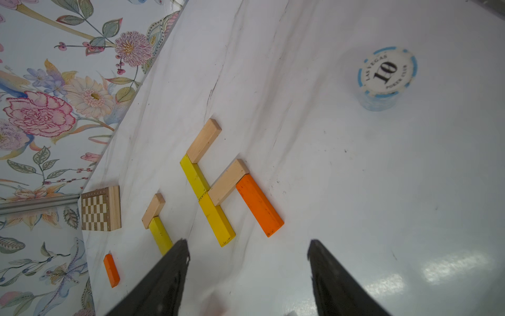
Q1. how far away is the yellow plank at (195, 177) from the camera in this shot
A1. 34.6 centimeters

Q2. Tell me whether the jaws would still fall short of the orange block at (271, 222) once pushed 5.8 centimeters along their axis.
A2. yes

Q3. Need the left-right offset of the yellow plank at (195, 177) wrt the fingertips.
A3. left by 10.3 centimeters

Q4. I'm aiming for the orange block at (271, 222): left or right from here?
A4. right

